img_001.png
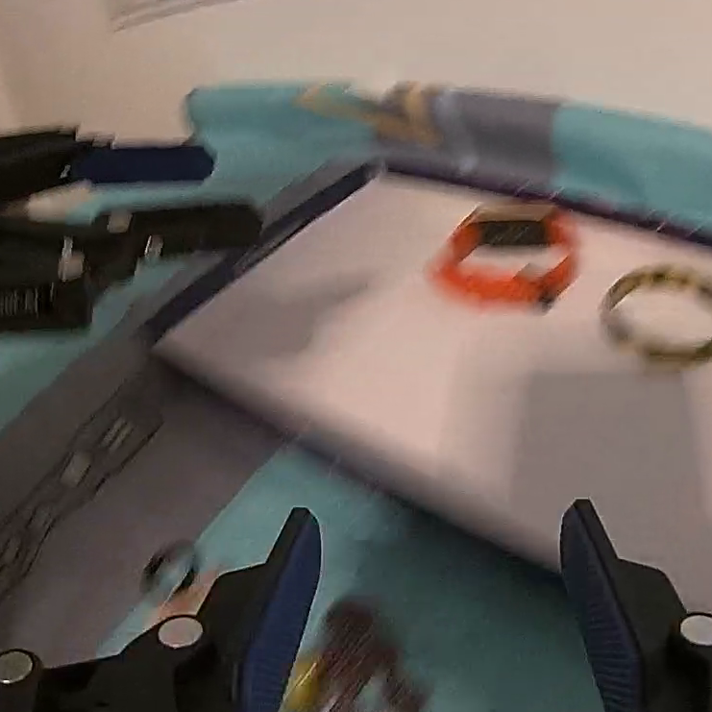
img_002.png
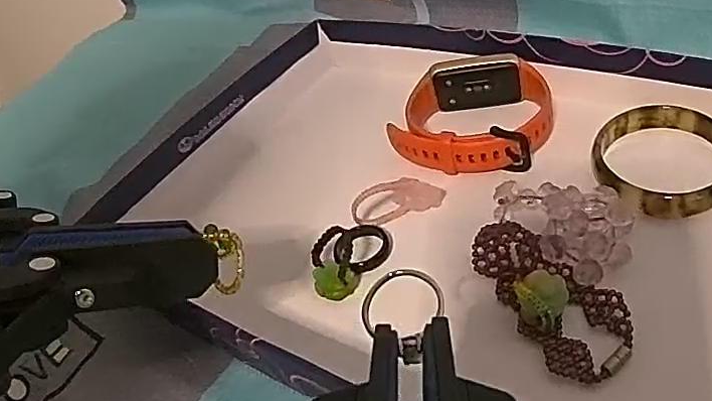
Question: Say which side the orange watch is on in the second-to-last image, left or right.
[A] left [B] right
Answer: [B]

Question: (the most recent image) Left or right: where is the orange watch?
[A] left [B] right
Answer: [B]

